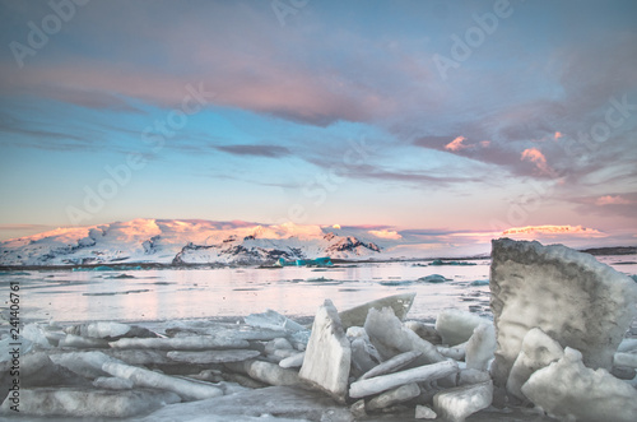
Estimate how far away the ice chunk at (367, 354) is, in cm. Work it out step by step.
Edge pixels: (352, 340), (370, 369)
True size ≈ 25.7 cm
Apparent size = √((370 − 352)² + (369 − 340)²) = 34 px
Focal length ≈ 480 px
Distance from the camera = focal length × true size ÷ apparent size = 480 × 25.7 ÷ 34 = 362.8 cm
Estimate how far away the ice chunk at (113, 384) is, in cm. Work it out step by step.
Edge pixels: (92, 383), (133, 384)
True size ≈ 28.5 cm
Apparent size = √((133 − 92)² + (384 − 383)²) = 41 px
Distance from the camera = focal length × true size ÷ apparent size = 480 × 28.5 ÷ 41 = 333.7 cm
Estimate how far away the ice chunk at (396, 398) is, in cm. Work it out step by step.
Edge pixels: (364, 407), (420, 389)
True size ≈ 35.0 cm
Apparent size = √((420 − 364)² + (407 − 389)²) = 59 px
Distance from the camera = focal length × true size ÷ apparent size = 480 × 35.0 ÷ 59 = 284.7 cm
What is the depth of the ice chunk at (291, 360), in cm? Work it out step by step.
Edge pixels: (278, 363), (304, 358)
True size ≈ 20.0 cm
Apparent size = √((304 − 278)² + (363 − 358)²) = 26 px
Distance from the camera = focal length × true size ÷ apparent size = 480 × 20.0 ÷ 26 = 369.2 cm
